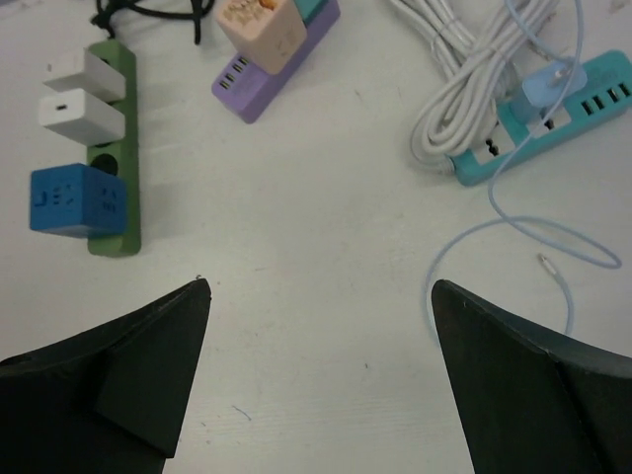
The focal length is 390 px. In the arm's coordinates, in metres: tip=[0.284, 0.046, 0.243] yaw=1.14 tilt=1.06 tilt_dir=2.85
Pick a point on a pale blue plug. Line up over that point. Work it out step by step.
Pale blue plug: pixel (538, 93)
Going straight down, the gripper lands at: (380, 302)
Error right in the picture ≈ 0.128 m
Error up in the picture ≈ 0.151 m
Picture right, in the arm's axes = (cos(yaw), sin(yaw)) = (cos(1.14), sin(1.14)) = (0.418, 0.909)
Picture up, in the arm's axes = (-sin(yaw), cos(yaw)) = (-0.909, 0.418)
Move = error right × picture right + error up × picture up = 0.128 × (0.418, 0.909) + 0.151 × (-0.909, 0.418) = (-0.084, 0.179) m
New position = tip + move = (0.284, 0.046) + (-0.084, 0.179) = (0.200, 0.225) m
Length of the move = √((-0.084)² + 0.179²) = 0.198 m
Lined up already (within 0.02 m)? 0.198 ≥ 0.02, so no
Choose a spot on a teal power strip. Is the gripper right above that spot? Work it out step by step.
Teal power strip: pixel (604, 99)
Going straight down, the gripper lands at: (380, 302)
Error right in the picture ≈ 0.190 m
Error up in the picture ≈ 0.163 m
Picture right, in the arm's axes = (cos(yaw), sin(yaw)) = (cos(1.14), sin(1.14)) = (0.418, 0.909)
Picture up, in the arm's axes = (-sin(yaw), cos(yaw)) = (-0.909, 0.418)
Move = error right × picture right + error up × picture up = 0.190 × (0.418, 0.909) + 0.163 × (-0.909, 0.418) = (-0.069, 0.241) m
New position = tip + move = (0.284, 0.046) + (-0.069, 0.241) = (0.215, 0.287) m
Length of the move = √((-0.069)² + 0.241²) = 0.251 m
Lined up (within 0.02 m)? 0.251 ≥ 0.02, so no
